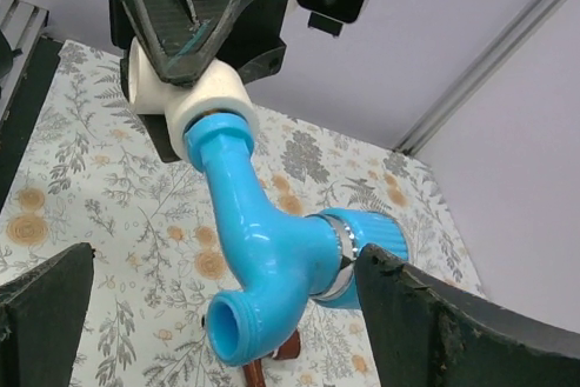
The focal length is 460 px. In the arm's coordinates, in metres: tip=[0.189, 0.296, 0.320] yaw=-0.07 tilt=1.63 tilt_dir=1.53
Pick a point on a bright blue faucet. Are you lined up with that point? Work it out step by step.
Bright blue faucet: pixel (287, 259)
Going straight down, the gripper lands at: (223, 255)
Offset right in the picture ≈ 0.015 m
Offset up in the picture ≈ -0.006 m
Picture right, in the arm's axes = (cos(yaw), sin(yaw)) = (cos(-0.07), sin(-0.07)) = (0.998, -0.070)
Picture up, in the arm's axes = (-sin(yaw), cos(yaw)) = (0.070, 0.998)
Move = offset right * picture right + offset up * picture up = 0.015 * (0.998, -0.070) + (-0.006) * (0.070, 0.998) = (0.015, -0.007) m
Target = tip + move = (0.189, 0.296) + (0.015, -0.007) = (0.204, 0.289) m
Distance to move = sqrt(0.015^2 + (-0.007)^2) = 0.017 m
Lined up (within 0.02 m)? 0.017 < 0.02, so yes
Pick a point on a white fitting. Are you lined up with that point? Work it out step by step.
White fitting: pixel (220, 88)
Going straight down, the gripper lands at: (223, 255)
Offset right in the picture ≈ -0.009 m
Offset up in the picture ≈ 0.068 m
Picture right, in the arm's axes = (cos(yaw), sin(yaw)) = (cos(-0.07), sin(-0.07)) = (0.998, -0.070)
Picture up, in the arm's axes = (-sin(yaw), cos(yaw)) = (0.070, 0.998)
Move = offset right * picture right + offset up * picture up = -0.009 * (0.998, -0.070) + 0.068 * (0.070, 0.998) = (-0.004, 0.068) m
Target = tip + move = (0.189, 0.296) + (-0.004, 0.068) = (0.185, 0.364) m
Distance to move = sqrt((-0.004)^2 + 0.068^2) = 0.068 m
Lined up (within 0.02 m)? 0.068 >= 0.02, so no
